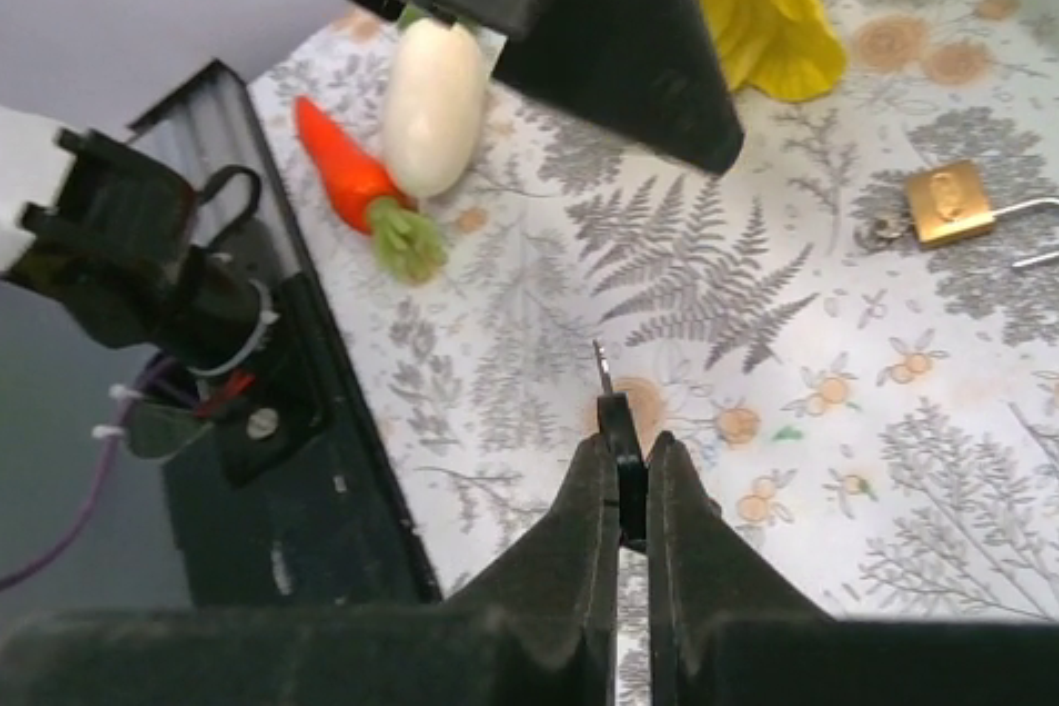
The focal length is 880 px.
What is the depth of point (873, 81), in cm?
44.2
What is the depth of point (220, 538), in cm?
47.1
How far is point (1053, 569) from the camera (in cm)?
30.7
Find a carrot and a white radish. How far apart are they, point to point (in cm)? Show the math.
Carrot: pixel (345, 158), depth ~ 52.4 cm
White radish: pixel (438, 92), depth ~ 50.6 cm
Difference across the image ~ 7.0 cm
Depth difference = 52.4 - 50.6 = 1.8 cm
Total distance = sqrt(difference across the image**2 + depth difference**2) = sqrt(7.0**2 + 1.8**2) = 7.2 cm
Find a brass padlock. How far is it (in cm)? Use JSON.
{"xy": [962, 207], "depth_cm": 37.8}
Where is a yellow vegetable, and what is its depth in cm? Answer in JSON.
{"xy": [762, 9], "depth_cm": 45.2}
